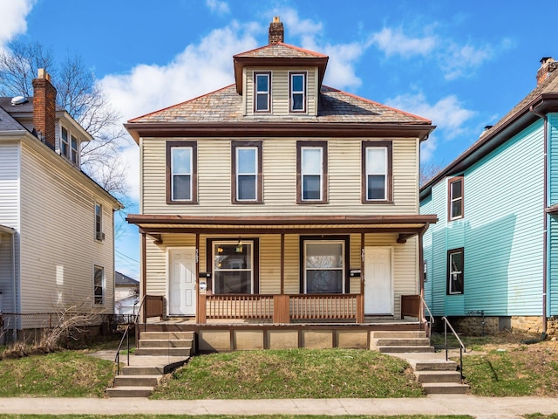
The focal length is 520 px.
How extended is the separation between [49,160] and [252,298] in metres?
8.26

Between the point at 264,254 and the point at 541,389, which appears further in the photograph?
the point at 264,254

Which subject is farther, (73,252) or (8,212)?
(73,252)

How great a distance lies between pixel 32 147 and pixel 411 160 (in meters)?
11.0

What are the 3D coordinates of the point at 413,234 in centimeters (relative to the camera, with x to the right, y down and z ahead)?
(357, 66, 1380)

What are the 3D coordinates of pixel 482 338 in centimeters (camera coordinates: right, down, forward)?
(561, 355, 1438)

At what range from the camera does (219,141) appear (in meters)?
14.9

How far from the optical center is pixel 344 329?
12.7 metres

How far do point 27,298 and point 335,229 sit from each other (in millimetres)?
8830

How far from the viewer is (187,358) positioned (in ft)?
37.9

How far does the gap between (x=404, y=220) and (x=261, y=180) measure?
13.9ft

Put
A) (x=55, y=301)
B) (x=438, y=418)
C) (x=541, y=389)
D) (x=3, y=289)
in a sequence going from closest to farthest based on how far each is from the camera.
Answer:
(x=438, y=418)
(x=541, y=389)
(x=3, y=289)
(x=55, y=301)

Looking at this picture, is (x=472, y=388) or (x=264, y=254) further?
(x=264, y=254)

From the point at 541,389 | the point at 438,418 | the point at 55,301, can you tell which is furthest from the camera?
the point at 55,301

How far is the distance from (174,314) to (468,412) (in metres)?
8.65

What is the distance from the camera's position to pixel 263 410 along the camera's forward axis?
8.66 meters

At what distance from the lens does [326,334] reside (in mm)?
12734

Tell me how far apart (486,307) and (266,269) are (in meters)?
7.24

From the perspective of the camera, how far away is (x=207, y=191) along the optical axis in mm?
14789

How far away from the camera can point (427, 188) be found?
22.0m

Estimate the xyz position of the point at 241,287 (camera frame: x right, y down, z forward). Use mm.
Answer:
(-1077, 2216, 14812)

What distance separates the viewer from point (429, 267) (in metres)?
21.6

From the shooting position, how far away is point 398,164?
14961mm
